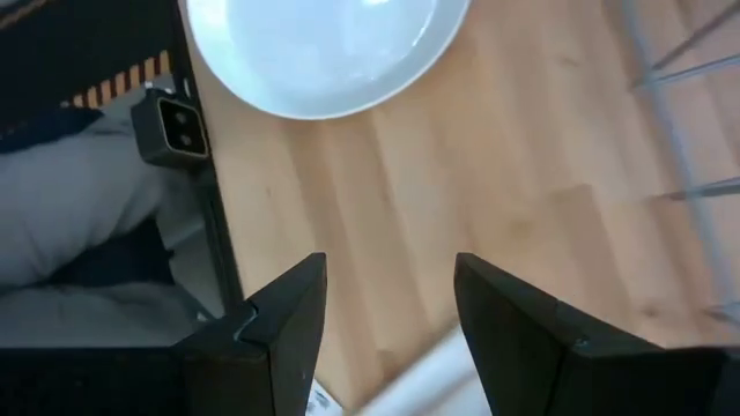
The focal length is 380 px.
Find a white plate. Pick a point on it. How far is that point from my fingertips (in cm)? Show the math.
Where the fingertips would meet: pixel (405, 269), depth: about 10.9 cm
White plate: pixel (315, 58), depth: about 30.2 cm
Ahead = object depth - fingertip depth = 30.2 - 10.9 = 19.3 cm
Right of the fingertips: about -5.4 cm
Down from the fingertips: about -13.6 cm
Straight-line distance = sqrt(ahead^2 + right^2 + down^2) = sqrt(19.3^2 + (-5.4)^2 + (-13.6)^2) = 24.2 cm
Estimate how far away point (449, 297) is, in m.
0.274
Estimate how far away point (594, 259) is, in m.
0.255
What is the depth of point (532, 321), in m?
0.068
